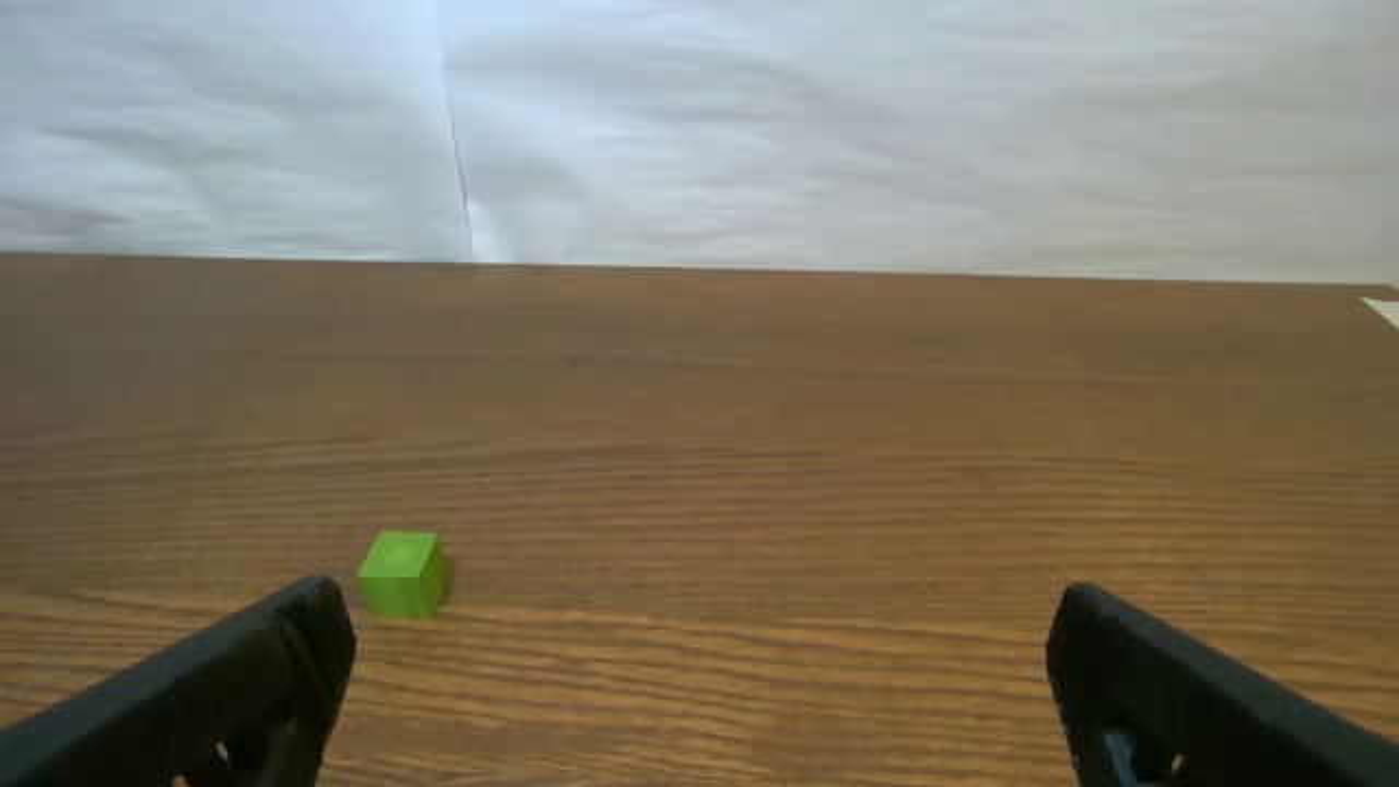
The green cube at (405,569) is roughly 0.036 metres across.
